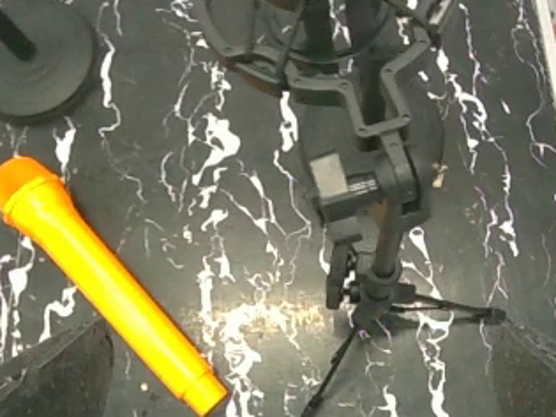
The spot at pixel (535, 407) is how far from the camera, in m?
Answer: 0.116 metres
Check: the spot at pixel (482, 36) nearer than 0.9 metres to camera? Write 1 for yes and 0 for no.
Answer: 1
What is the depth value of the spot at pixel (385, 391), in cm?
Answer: 48.4 centimetres
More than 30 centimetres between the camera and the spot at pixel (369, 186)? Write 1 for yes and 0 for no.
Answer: 0
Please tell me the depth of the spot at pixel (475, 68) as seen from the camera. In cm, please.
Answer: 54.3 centimetres
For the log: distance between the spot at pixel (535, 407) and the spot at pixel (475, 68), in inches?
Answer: 18.3 inches
